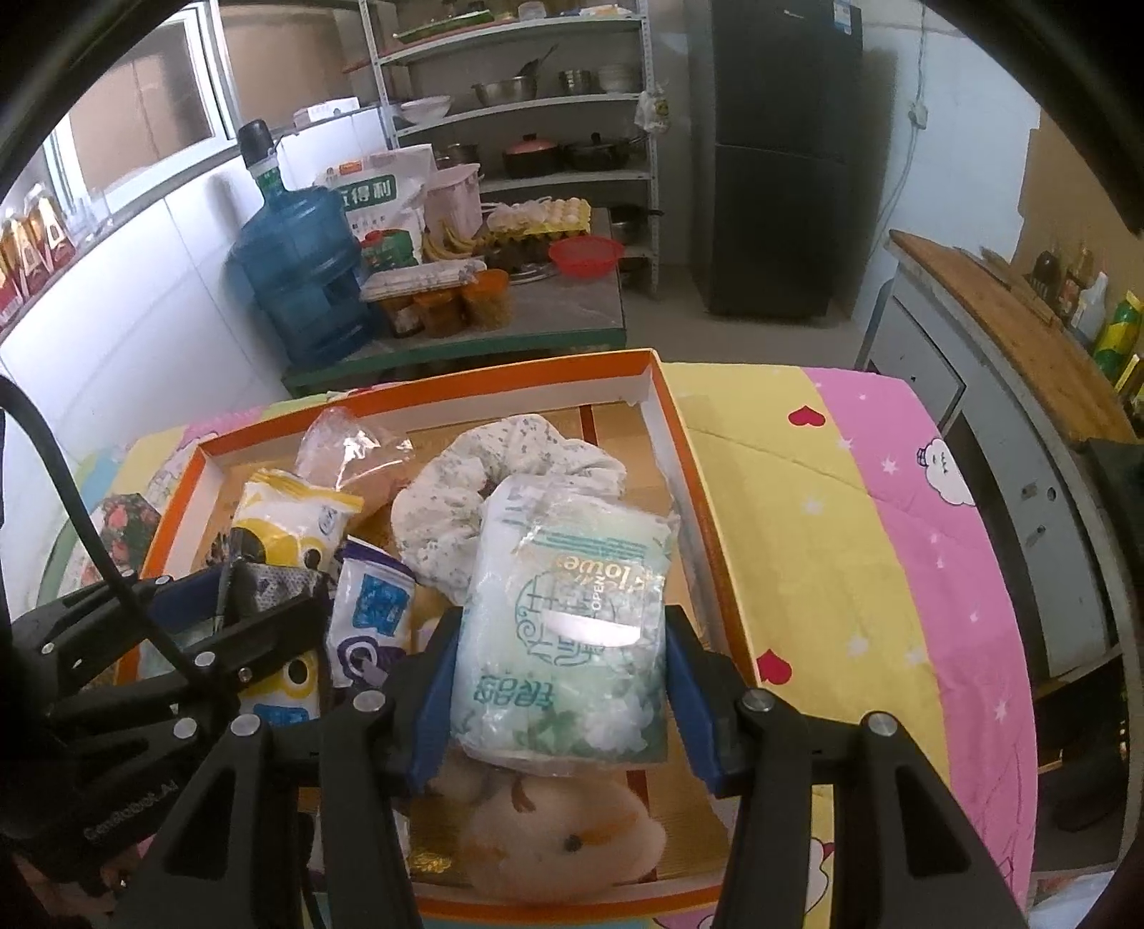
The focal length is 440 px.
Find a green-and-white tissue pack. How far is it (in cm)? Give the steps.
Location: (566, 629)
Endpoints: (462, 620), (663, 630)
Span in pixels = √((663 − 462)² + (630 − 620)²) = 201 px
True span ≈ 4.8 cm
Depth = focal length × true span ÷ span in pixels = 440 × 4.8 ÷ 201 = 10.5 cm
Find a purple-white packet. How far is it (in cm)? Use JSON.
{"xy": [367, 607], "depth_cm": 13.2}
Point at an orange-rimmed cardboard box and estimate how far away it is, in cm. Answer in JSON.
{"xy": [671, 436], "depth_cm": 19.0}
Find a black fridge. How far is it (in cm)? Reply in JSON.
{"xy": [778, 158], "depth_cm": 105.4}
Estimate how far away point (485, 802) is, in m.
0.096
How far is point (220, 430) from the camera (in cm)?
27.9
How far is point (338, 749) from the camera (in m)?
0.058
